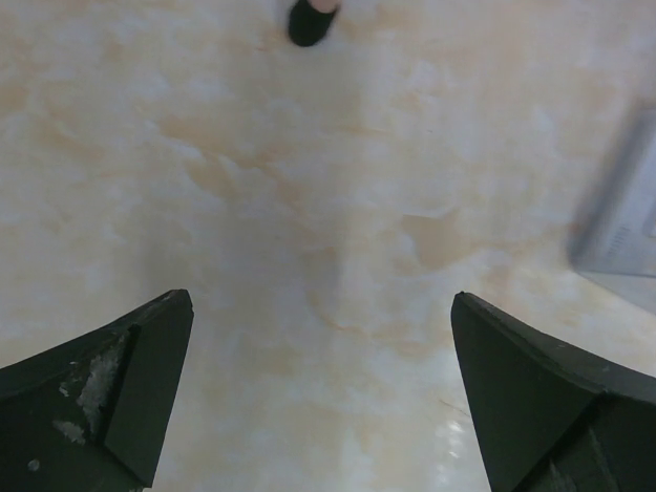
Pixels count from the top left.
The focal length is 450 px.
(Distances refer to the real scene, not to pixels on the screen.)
pixel (81, 295)–pixel (197, 406) distance: 0.074 metres
pixel (130, 230)–pixel (57, 327) distance: 0.056 metres
pixel (47, 416)–pixel (69, 201) distance: 0.159 metres
pixel (57, 327) camera range: 0.204 metres
